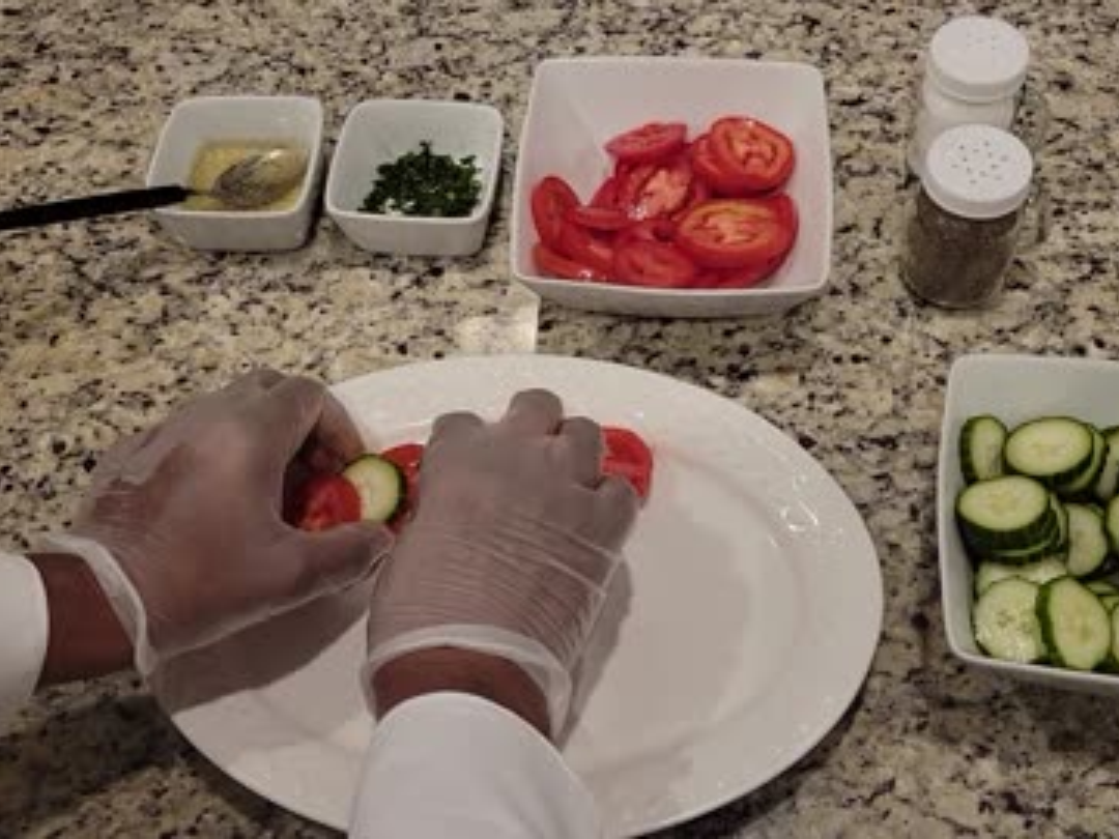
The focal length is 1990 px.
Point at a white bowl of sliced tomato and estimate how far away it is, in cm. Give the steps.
Pixel: (672, 187)
Endpoints: (514, 187), (831, 187)
Apparent span = 831 − 514 = 317 px
Real span ≈ 15.3 cm
Distance = focal length × real span ÷ apparent span = 1990 × 15.3 ÷ 317 = 96.0 cm
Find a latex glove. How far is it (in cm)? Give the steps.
Pixel: (219, 517)
Endpoints: (110, 604), (346, 414)
Apparent span = √((346 − 110)² + (604 − 414)²) = 303 px
Real span ≈ 12.1 cm
Distance = focal length × real span ÷ apparent span = 1990 × 12.1 ÷ 303 = 79.5 cm
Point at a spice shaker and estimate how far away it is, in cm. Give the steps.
Pixel: (968, 215)
Endpoints: (943, 306), (993, 128)
Apparent span = √((993 − 943)² + (306 − 128)²) = 185 px
Real span ≈ 8.2 cm
Distance = focal length × real span ÷ apparent span = 1990 × 8.2 ÷ 185 = 88.2 cm
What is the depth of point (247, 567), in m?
0.792
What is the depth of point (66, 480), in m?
0.918
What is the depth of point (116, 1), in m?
1.104
